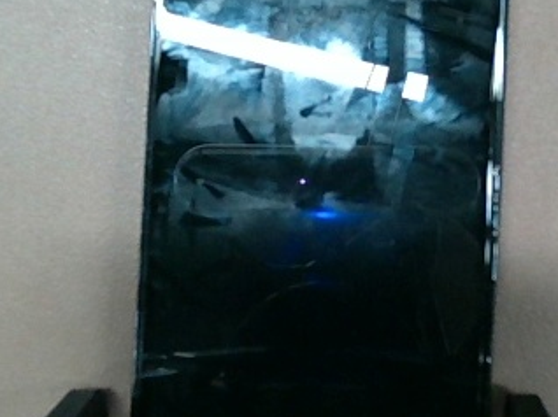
point (x=44, y=200) depth from viewpoint (meters): 0.152
the black phone at pixel (x=316, y=267) depth (from camera) (meters): 0.134
3D distance between point (x=490, y=139) and the black phone at pixel (x=316, y=267) (meters): 0.042
point (x=515, y=0) camera depth (meters): 0.140
distance from camera to point (x=234, y=65) (meters): 0.133
point (x=167, y=405) camera distance (meters): 0.138
distance between point (x=337, y=88) and point (x=167, y=405) (meters): 0.070
